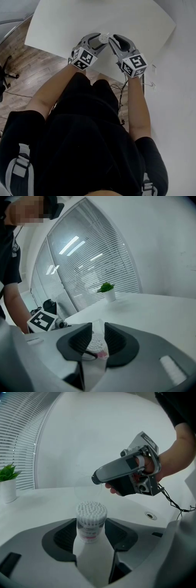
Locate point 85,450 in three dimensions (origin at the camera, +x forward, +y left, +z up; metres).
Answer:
(0.542, 0.132, 0.425)

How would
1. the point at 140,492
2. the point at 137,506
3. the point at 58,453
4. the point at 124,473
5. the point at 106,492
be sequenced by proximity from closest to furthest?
1. the point at 124,473
2. the point at 140,492
3. the point at 137,506
4. the point at 106,492
5. the point at 58,453

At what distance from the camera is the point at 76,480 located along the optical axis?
2.097 ft

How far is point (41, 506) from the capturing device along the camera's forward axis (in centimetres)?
15.9

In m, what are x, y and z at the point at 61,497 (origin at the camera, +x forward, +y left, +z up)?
(0.264, 0.191, -0.041)

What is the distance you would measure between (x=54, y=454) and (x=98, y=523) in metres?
0.81

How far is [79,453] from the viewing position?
0.55 metres

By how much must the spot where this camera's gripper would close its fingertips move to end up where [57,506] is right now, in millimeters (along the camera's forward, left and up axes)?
(80, 157, -15)

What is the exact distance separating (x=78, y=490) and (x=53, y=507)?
243 mm

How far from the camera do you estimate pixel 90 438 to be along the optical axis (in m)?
0.50

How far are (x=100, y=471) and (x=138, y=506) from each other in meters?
0.35

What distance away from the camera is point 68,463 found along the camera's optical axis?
592mm

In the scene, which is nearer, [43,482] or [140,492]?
[140,492]

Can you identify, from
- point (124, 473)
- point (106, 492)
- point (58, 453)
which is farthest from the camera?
point (58, 453)

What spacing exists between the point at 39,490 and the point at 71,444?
600mm

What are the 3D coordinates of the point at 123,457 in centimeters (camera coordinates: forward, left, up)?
(8.3, -4.1, 5.1)

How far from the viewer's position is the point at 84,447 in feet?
1.75

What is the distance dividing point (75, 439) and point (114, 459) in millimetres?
502

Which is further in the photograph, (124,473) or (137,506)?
(137,506)

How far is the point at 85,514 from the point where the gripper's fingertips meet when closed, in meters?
0.04

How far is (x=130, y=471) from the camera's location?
0.09 metres

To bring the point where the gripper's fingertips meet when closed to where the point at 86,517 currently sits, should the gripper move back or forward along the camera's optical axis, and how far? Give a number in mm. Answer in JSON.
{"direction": "back", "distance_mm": 32}

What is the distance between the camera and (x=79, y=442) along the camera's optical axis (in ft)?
1.70

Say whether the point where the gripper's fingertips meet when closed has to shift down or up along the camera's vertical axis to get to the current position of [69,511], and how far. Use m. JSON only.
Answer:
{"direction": "down", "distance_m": 0.027}

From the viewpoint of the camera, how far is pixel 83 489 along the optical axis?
0.45 metres

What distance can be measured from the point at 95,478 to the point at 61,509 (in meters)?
0.18

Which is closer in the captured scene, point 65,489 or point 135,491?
point 135,491
